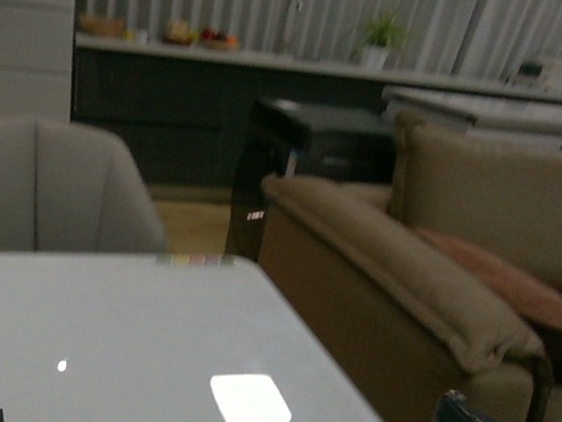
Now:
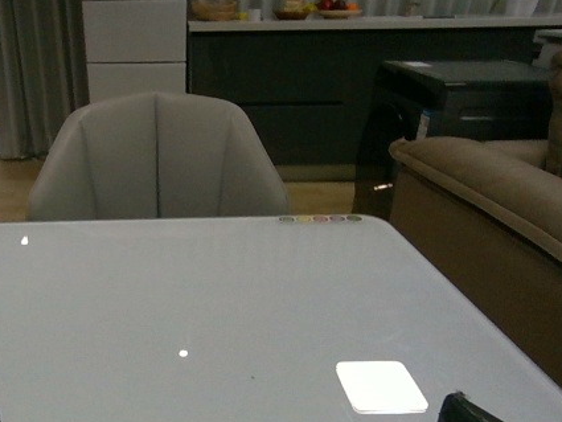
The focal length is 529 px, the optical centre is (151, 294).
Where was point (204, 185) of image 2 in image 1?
[83, 218]
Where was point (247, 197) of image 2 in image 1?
[126, 233]
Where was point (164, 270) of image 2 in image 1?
[38, 314]
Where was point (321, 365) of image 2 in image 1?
out of view
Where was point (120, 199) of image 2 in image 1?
out of view
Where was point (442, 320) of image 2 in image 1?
[302, 373]
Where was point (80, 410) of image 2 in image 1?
out of view
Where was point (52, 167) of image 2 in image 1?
out of view
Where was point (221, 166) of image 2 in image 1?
[101, 199]
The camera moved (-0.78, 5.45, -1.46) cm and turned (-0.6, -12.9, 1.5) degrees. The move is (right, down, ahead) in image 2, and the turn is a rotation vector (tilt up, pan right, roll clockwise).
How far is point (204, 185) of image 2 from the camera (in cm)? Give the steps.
Same point in image 1: (83, 218)
Lens distortion: small
With the camera's turn undone = (83, 218) rotated by (0.6, 12.9, -1.5) degrees = (201, 213)
Shift in y = 213 - 185 = 28 px
Pixels from centre = 213 - 294 = -81 px
Depth = (focal length * move down - pixels from centre * move ahead) / shift = (529 * 5.45 - (-81) * (-1.46)) / 28 = (2883.05 - 118.26) / 28 = 2764.79 / 28 = 98.7 cm
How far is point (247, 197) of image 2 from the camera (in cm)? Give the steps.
Same point in image 1: (126, 233)
Lens distortion: small
With the camera's turn undone = (126, 233) rotated by (0.6, 12.9, -1.5) degrees = (244, 226)
Shift in y = 226 - 197 = 29 px
Pixels from centre = 226 - 294 = -68 px
Depth = (focal length * move down - pixels from centre * move ahead) / shift = (529 * 5.45 - (-68) * (-1.46)) / 29 = (2883.05 - 99.28) / 29 = 2783.77 / 29 = 96.0 cm
